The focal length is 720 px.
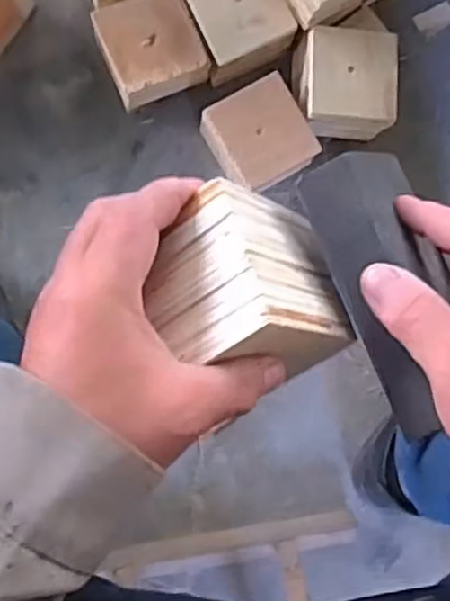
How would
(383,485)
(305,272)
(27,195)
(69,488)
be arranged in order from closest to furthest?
(69,488) < (305,272) < (383,485) < (27,195)

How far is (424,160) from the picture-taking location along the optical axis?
80.8cm

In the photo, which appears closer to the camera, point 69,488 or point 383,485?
point 69,488

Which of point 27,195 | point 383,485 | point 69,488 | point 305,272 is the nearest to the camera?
point 69,488

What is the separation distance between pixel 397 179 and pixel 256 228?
0.310 ft

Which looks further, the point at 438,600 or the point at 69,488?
the point at 438,600

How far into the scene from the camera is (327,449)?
2.531ft

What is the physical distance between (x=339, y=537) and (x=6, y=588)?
539 millimetres

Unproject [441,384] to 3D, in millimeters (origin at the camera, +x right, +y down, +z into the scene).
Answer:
(98, 38, 319)

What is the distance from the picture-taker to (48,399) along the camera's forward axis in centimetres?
29.3

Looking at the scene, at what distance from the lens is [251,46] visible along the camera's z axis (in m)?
0.715

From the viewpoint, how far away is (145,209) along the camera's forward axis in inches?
12.71

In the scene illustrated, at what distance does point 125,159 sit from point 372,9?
32.6cm

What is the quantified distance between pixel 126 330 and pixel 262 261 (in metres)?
0.070

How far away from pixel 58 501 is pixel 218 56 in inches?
21.27

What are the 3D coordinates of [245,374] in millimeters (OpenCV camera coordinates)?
(10, 33, 321)

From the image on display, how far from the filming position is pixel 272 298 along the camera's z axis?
319mm

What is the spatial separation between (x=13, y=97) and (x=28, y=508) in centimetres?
59.8

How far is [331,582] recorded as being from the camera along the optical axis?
30.54 inches

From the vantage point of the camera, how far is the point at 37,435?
11.33 inches

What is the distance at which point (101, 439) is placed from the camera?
0.291 metres

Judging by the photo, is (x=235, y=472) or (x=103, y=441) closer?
(x=103, y=441)

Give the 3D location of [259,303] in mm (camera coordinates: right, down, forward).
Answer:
(15, 1, 311)
